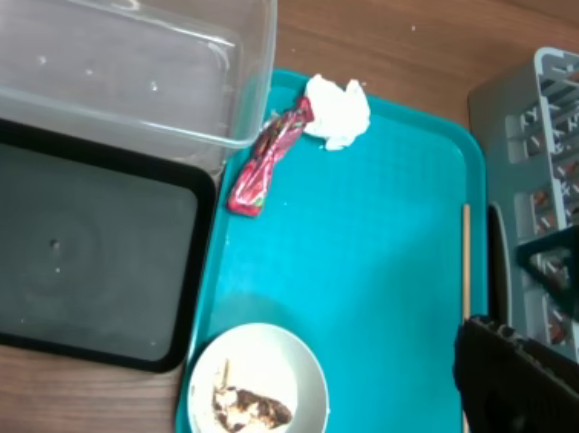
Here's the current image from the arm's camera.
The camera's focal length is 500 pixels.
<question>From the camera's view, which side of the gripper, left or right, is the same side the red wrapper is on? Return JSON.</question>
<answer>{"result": "right"}</answer>
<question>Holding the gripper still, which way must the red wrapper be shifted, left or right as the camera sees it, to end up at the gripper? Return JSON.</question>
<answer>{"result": "left"}</answer>
